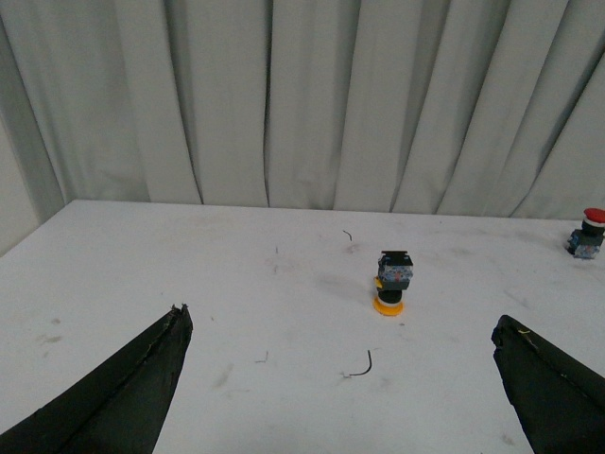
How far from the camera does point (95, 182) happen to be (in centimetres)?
67.3

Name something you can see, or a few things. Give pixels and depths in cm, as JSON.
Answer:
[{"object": "yellow button", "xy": [392, 281], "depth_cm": 44.7}]

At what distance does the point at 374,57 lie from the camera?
53.1 cm

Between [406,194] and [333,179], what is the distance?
0.450ft

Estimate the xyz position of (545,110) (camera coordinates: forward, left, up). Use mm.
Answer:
(573, -372, 187)

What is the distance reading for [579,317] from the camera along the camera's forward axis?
487 millimetres

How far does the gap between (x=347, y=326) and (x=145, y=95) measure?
0.445 metres

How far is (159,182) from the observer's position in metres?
0.659

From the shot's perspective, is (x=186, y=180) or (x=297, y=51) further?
(x=186, y=180)

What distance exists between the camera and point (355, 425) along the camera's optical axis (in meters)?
0.345

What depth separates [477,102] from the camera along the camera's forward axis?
569 millimetres

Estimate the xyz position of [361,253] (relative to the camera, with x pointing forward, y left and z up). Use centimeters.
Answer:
(59.1, -9.1, -3.2)

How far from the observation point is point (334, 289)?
51.3cm

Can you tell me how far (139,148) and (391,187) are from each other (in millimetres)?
433

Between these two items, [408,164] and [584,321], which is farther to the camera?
[408,164]

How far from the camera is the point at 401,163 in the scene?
643 mm

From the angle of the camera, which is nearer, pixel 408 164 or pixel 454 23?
pixel 454 23

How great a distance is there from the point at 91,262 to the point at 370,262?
1.346 feet
